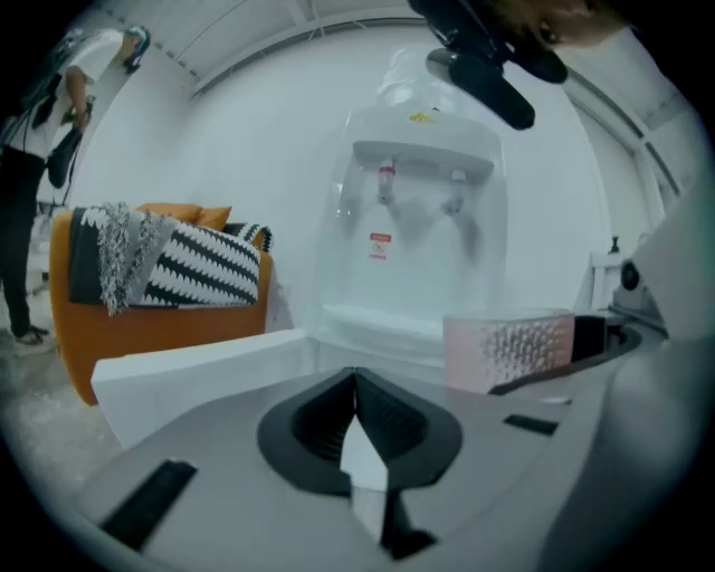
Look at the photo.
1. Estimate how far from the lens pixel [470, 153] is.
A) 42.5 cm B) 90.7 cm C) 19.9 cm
C
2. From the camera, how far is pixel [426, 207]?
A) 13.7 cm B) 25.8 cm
B
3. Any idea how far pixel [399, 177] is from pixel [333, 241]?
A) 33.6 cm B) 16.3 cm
B
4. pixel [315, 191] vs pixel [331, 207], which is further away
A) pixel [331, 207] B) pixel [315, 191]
B
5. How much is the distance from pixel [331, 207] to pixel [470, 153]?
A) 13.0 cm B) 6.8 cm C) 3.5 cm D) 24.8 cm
D
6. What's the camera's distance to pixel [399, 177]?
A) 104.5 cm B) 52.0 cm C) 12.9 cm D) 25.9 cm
D
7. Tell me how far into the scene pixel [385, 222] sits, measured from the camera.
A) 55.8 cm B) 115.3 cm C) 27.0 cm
C
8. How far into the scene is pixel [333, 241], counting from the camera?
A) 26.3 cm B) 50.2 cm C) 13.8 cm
A
